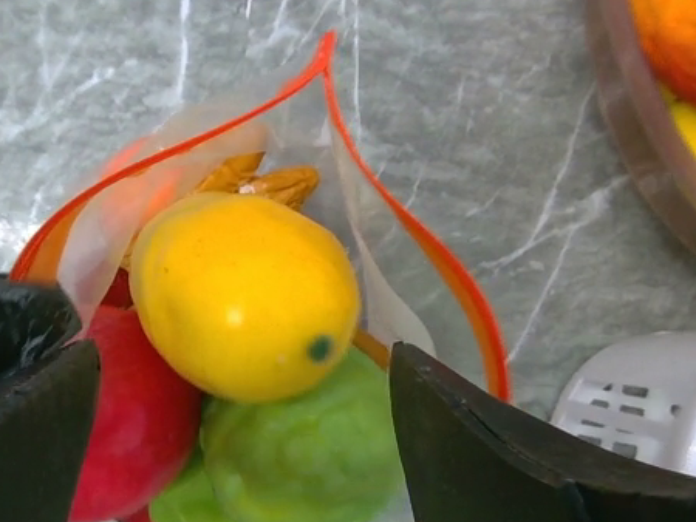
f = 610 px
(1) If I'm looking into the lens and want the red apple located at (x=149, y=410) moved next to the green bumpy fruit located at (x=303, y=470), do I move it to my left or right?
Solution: left
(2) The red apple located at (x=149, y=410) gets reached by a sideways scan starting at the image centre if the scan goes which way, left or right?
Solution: left
